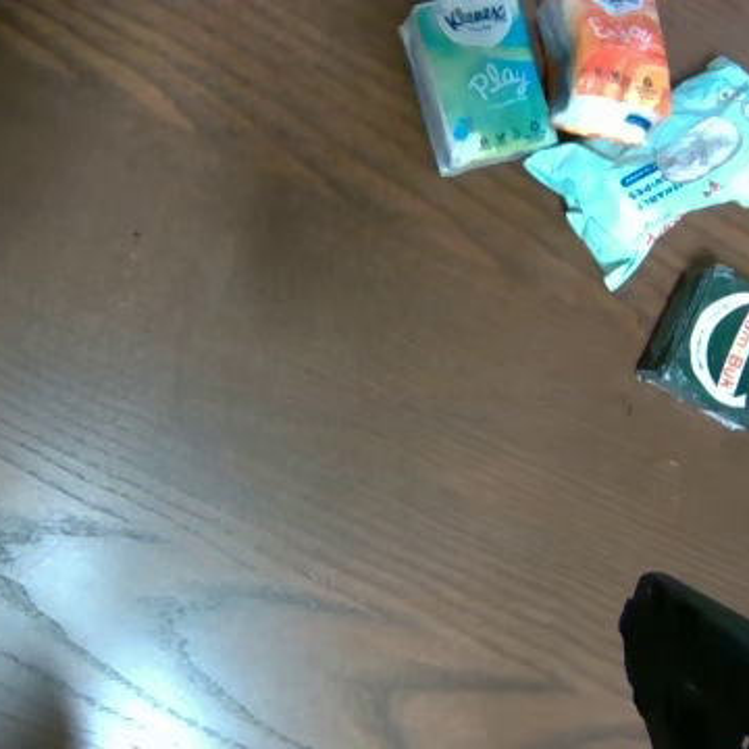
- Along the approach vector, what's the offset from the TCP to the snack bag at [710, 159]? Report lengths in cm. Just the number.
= 24.7
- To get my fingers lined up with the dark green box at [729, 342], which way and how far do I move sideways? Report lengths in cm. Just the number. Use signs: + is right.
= +21.1
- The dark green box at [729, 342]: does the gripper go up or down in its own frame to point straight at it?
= down
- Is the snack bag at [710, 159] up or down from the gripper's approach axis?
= up
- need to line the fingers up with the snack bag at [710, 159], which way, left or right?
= right
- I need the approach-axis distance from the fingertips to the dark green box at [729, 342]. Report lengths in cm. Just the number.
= 22.8
